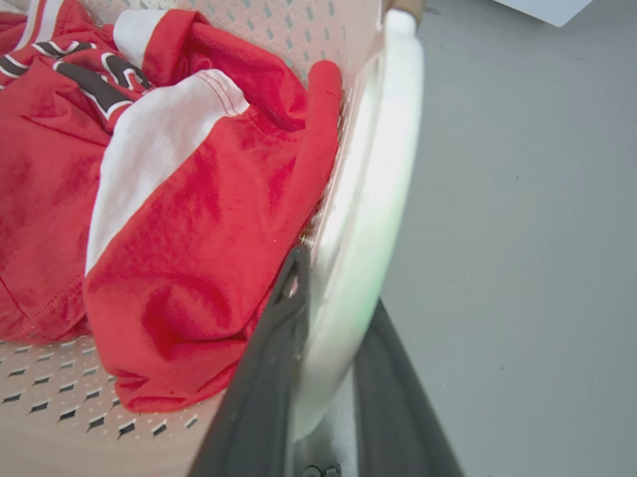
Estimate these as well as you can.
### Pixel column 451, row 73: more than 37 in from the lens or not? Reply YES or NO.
NO.

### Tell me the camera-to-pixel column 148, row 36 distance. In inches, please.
8.8

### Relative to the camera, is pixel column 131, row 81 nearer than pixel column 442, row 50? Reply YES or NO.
YES.

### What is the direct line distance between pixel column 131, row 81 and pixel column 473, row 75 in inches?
16.6

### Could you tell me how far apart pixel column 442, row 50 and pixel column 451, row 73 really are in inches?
1.4

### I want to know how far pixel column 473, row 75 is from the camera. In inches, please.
17.5

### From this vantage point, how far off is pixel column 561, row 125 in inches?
17.0

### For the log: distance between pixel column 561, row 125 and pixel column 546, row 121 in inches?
0.8

